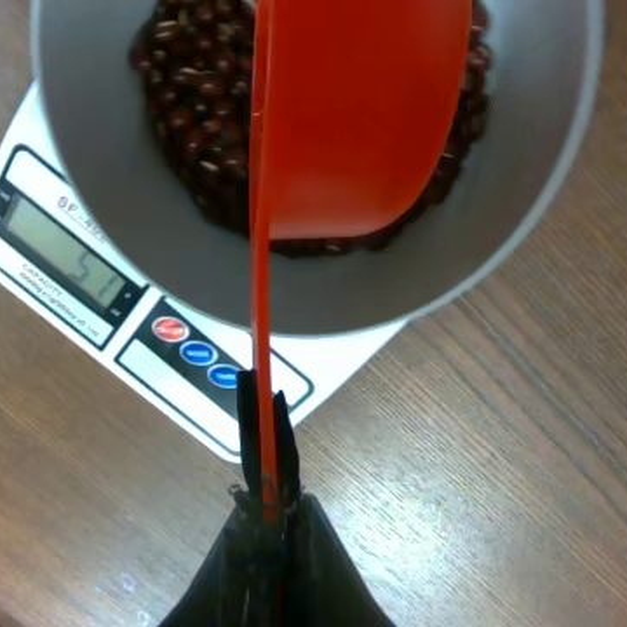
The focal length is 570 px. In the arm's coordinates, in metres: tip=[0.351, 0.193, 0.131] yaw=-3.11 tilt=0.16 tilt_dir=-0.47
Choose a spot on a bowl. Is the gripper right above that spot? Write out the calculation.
Bowl: pixel (338, 295)
Going straight down, the gripper lands at: (338, 281)
Offset right in the picture ≈ 0.004 m
Offset up in the picture ≈ 0.019 m, ignoring height (the point only appears below the landing spot because of the viewpoint)
Picture right, in the arm's axes = (cos(yaw), sin(yaw)) = (cos(-3.11), sin(-3.11)) = (-1.000, -0.032)
Picture up, in the arm's axes = (-sin(yaw), cos(yaw)) = (0.032, -1.000)
Move = offset right · picture right + offset up · picture up = 0.004 · (-1.000, -0.032) + 0.019 · (0.032, -1.000) = (-0.003, -0.019) m
Goal = tip + move = (0.351, 0.193) + (-0.003, -0.019) = (0.348, 0.174) m
Length of the move = √((-0.003)² + (-0.019)²) = 0.019 m
Lined up (within 0.02 m)? 0.019 < 0.02, so yes
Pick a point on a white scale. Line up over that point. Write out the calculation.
White scale: pixel (176, 354)
Going straight down, the gripper lands at: (338, 281)
Offset right in the picture ≈ -0.063 m
Offset up in the picture ≈ -0.029 m
Picture right, in the arm's axes = (cos(yaw), sin(yaw)) = (cos(-3.11), sin(-3.11)) = (-1.000, -0.032)
Picture up, in the arm's axes = (-sin(yaw), cos(yaw)) = (0.032, -1.000)
Move = offset right · picture right + offset up · picture up = -0.063 · (-1.000, -0.032) + (-0.029) · (0.032, -1.000) = (0.062, 0.031) m
Goal = tip + move = (0.351, 0.193) + (0.062, 0.031) = (0.413, 0.224) m
Length of the move = √(0.062² + 0.031²) = 0.069 m
Lined up before the move (within 0.02 m)? 0.069 ≥ 0.02, so no
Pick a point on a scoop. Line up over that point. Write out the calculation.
Scoop: pixel (357, 67)
Going straight down, the gripper lands at: (338, 281)
Offset right in the picture ≈ 0.008 m
Offset up in the picture ≈ 0.072 m
Picture right, in the arm's axes = (cos(yaw), sin(yaw)) = (cos(-3.11), sin(-3.11)) = (-1.000, -0.032)
Picture up, in the arm's axes = (-sin(yaw), cos(yaw)) = (0.032, -1.000)
Move = offset right · picture right + offset up · picture up = 0.008 · (-1.000, -0.032) + 0.072 · (0.032, -1.000) = (-0.006, -0.072) m
Goal = tip + move = (0.351, 0.193) + (-0.006, -0.072) = (0.345, 0.121) m
Length of the move = √((-0.006)² + (-0.072)²) = 0.072 m
Lined up before the move (within 0.02 m)? 0.072 ≥ 0.02, so no
